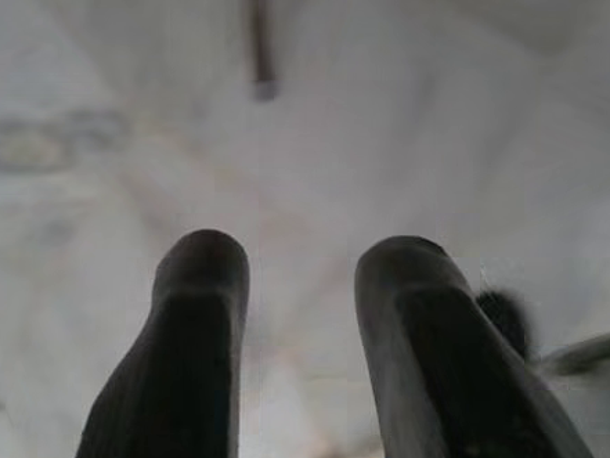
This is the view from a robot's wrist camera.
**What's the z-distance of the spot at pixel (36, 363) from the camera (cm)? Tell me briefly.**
The spot at pixel (36, 363) sits 69.9 cm from the camera.

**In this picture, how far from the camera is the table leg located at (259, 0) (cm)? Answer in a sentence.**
The table leg located at (259, 0) appears at a camera distance of 56.6 cm.

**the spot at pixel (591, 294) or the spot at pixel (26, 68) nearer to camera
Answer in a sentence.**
Between the spot at pixel (26, 68) and the spot at pixel (591, 294), the nearer to the camera turns out to be the spot at pixel (591, 294).

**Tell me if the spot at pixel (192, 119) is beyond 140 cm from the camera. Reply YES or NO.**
NO

